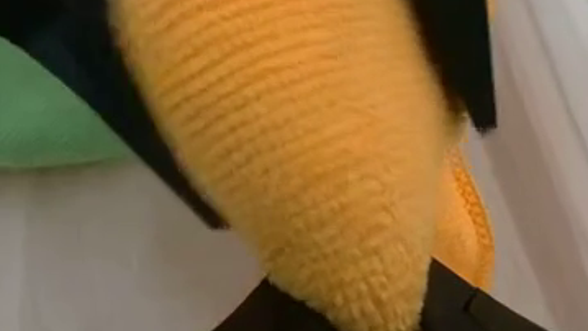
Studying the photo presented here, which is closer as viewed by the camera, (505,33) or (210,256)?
(210,256)

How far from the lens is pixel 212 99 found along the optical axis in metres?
0.07

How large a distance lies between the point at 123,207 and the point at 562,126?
204 mm

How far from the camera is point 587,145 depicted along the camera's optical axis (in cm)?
24.9

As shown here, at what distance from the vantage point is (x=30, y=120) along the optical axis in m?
0.20

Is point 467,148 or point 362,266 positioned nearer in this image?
point 362,266

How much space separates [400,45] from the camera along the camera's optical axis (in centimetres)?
8.5

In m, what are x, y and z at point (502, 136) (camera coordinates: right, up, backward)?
(0.098, 0.014, -0.247)

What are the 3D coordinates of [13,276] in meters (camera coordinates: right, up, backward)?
(-0.105, -0.041, -0.203)

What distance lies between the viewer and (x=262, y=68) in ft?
0.23

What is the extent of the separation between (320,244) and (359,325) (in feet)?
0.04

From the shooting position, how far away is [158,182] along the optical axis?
223 millimetres

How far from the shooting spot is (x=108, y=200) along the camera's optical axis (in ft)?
0.72

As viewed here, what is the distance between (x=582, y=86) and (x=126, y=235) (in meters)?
0.23

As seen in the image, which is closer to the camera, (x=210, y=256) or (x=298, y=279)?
(x=298, y=279)

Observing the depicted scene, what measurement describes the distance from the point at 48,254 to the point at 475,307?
182 mm

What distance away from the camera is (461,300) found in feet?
0.23
